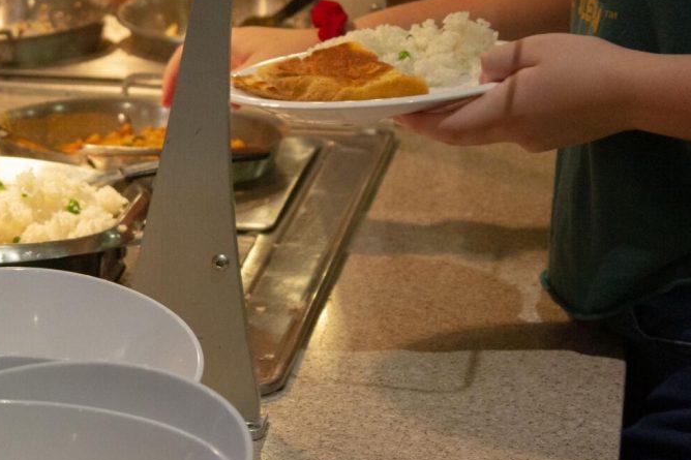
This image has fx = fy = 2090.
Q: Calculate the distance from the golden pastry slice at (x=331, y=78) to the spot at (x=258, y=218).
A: 0.25 meters
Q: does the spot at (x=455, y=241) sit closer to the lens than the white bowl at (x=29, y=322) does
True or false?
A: False
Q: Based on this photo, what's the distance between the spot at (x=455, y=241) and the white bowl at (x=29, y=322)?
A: 0.54 meters
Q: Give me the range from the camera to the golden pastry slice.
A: 1.41 meters
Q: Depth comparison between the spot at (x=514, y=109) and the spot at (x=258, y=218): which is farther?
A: The spot at (x=258, y=218)
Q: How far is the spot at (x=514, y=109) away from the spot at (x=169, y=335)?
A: 0.31 meters
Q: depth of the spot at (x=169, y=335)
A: 1.17 meters
